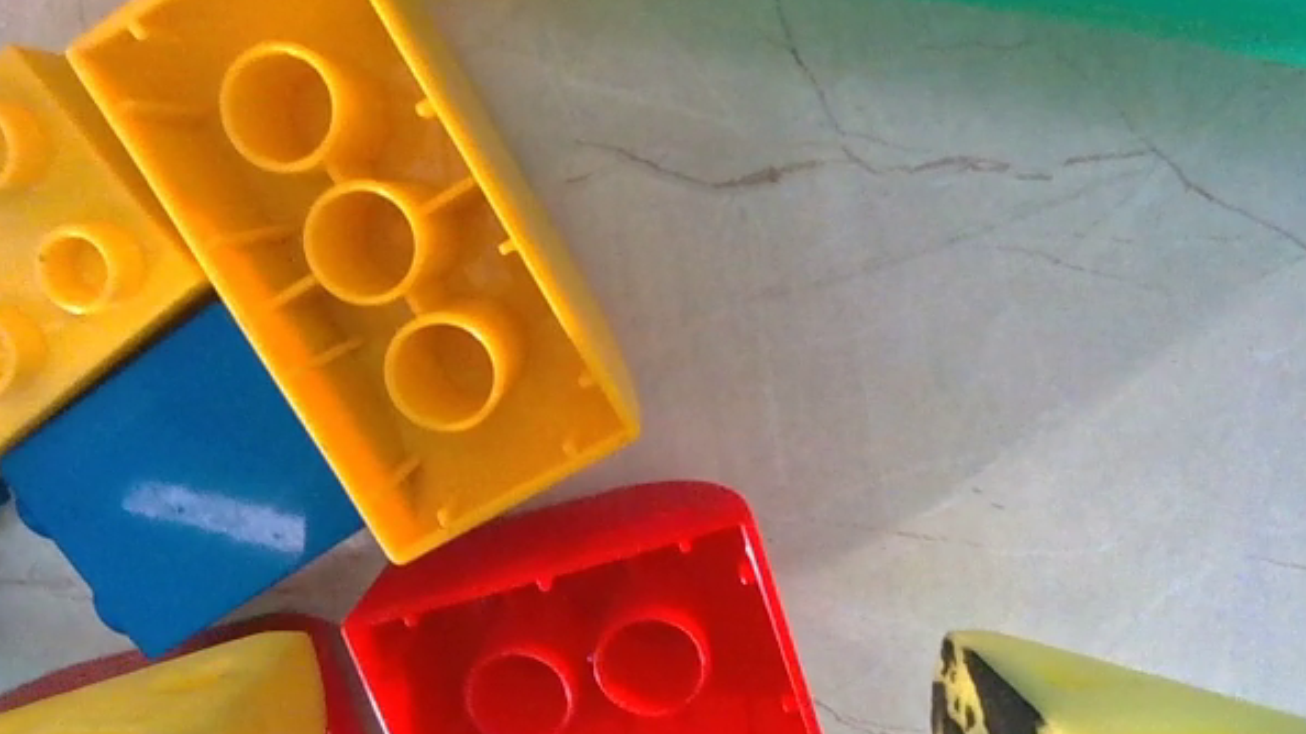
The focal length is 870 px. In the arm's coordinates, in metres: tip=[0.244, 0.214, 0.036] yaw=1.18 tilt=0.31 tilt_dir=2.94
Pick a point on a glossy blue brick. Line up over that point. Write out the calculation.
Glossy blue brick: at (179, 482)
Going straight down, the gripper lands at: (625, 677)
Error right in the image ≈ -0.054 m
Error up in the image ≈ 0.019 m
Image right, in the arm's axes = (cos(yaw), sin(yaw)) = (cos(1.18), sin(1.18)) = (0.381, 0.925)
Image up, in the arm's axes = (-sin(yaw), cos(yaw)) = (-0.925, 0.381)
Move = error right × image right + error up × image up = -0.054 × (0.381, 0.925) + 0.019 × (-0.925, 0.381) = (-0.038, -0.043) m
Target = tip + move = (0.244, 0.214) + (-0.038, -0.043) = (0.206, 0.171) m
Length of the move = √((-0.038)² + (-0.043)²) = 0.057 m
Lined up before moving (within 0.02 m)? 0.057 ≥ 0.02, so no
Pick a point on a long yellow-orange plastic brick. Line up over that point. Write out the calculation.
Long yellow-orange plastic brick: at (317, 146)
Going straight down, the gripper lands at: (625, 677)
Error right in the image ≈ -0.033 m
Error up in the image ≈ 0.058 m
Image right, in the arm's axes = (cos(yaw), sin(yaw)) = (cos(1.18), sin(1.18)) = (0.381, 0.925)
Image up, in the arm's axes = (-sin(yaw), cos(yaw)) = (-0.925, 0.381)
Move = error right × image right + error up × image up = -0.033 × (0.381, 0.925) + 0.058 × (-0.925, 0.381) = (-0.066, -0.008) m
Target = tip + move = (0.244, 0.214) + (-0.066, -0.008) = (0.178, 0.206) m
Length of the move = √((-0.066)² + (-0.008)²) = 0.066 m
Lined up before moving (within 0.02 m)? 0.066 ≥ 0.02, so no
